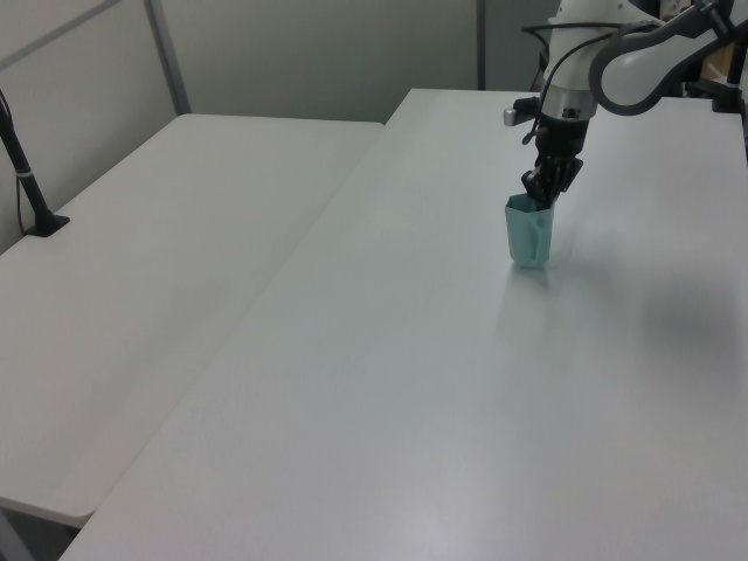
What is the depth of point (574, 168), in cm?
117.3
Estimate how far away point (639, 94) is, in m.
0.91
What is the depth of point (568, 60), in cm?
101.4
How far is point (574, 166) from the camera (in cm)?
117.4
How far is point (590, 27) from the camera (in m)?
0.98
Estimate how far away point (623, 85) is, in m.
0.91
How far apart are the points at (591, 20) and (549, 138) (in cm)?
18.3
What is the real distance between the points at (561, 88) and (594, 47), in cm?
7.2
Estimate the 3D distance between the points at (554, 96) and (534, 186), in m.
0.15
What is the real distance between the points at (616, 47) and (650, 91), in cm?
7.2
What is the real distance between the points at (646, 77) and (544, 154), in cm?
23.3
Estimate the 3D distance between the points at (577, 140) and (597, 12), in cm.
19.3
